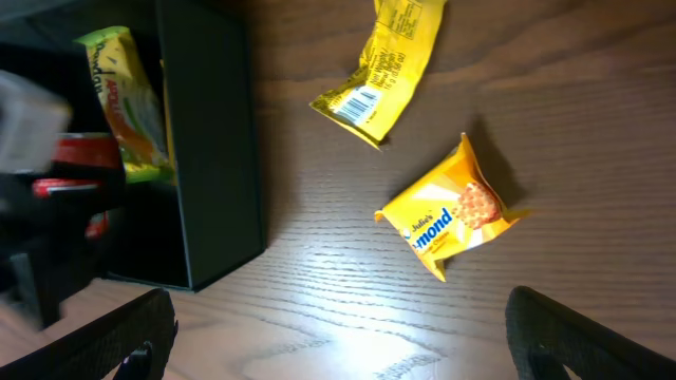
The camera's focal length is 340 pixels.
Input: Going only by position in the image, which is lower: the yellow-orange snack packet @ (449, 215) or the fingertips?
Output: The fingertips
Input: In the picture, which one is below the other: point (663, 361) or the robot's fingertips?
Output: Point (663, 361)
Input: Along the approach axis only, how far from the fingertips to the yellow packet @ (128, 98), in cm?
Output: Around 19.2cm
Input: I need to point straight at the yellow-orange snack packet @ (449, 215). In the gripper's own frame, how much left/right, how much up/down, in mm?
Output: 66mm right; 26mm down
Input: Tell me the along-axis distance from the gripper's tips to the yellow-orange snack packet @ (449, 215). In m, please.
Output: Around 0.103m
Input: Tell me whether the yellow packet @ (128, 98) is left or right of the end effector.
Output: Left
